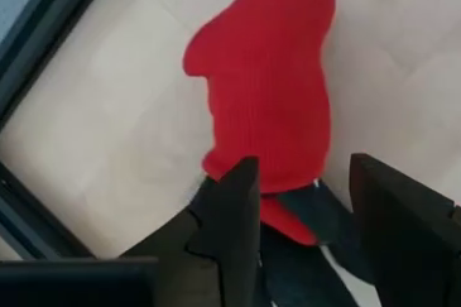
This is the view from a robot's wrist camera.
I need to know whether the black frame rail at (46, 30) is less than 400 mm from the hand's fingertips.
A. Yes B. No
A. Yes
